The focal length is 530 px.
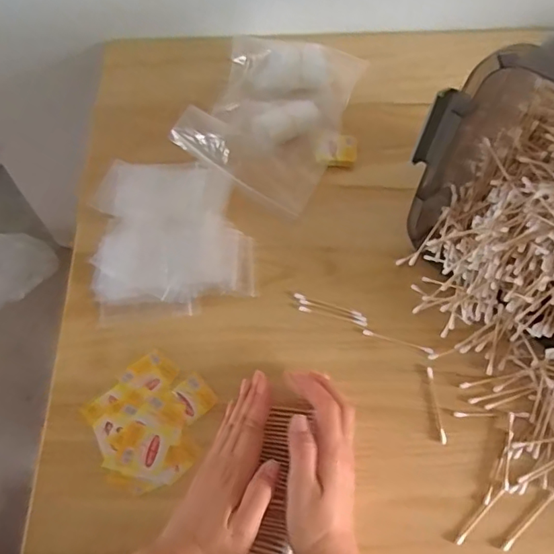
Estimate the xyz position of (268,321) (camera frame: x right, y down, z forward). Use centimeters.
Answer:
(-0.9, 4.6, 54.2)

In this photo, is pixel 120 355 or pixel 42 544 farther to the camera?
pixel 120 355

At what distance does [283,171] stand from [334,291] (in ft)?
0.526

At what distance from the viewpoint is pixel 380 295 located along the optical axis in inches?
21.90

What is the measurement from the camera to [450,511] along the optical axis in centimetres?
45.7

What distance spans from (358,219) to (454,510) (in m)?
0.307

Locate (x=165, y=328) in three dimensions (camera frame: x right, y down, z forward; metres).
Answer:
(-0.114, 0.053, 0.537)

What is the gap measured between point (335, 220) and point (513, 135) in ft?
0.652

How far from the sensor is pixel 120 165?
594mm

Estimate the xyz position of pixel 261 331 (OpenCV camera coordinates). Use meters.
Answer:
(-0.015, 0.055, 0.537)

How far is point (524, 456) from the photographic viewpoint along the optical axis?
18.78 inches

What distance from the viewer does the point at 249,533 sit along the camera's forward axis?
0.393 metres

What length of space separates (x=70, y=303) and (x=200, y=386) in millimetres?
169

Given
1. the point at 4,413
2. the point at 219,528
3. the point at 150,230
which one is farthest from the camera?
the point at 4,413

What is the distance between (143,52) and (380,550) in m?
0.619

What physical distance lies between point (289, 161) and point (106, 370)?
1.019 ft

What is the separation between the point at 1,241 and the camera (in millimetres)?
1044

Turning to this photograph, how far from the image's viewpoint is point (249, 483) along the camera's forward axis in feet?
1.348

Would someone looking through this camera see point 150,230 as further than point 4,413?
No

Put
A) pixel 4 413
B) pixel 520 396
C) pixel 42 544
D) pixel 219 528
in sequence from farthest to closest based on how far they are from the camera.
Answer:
pixel 4 413 > pixel 520 396 > pixel 42 544 > pixel 219 528

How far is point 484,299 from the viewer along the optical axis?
0.524 metres

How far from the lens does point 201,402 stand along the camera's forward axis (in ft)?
1.650

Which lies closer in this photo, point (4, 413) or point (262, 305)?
point (262, 305)
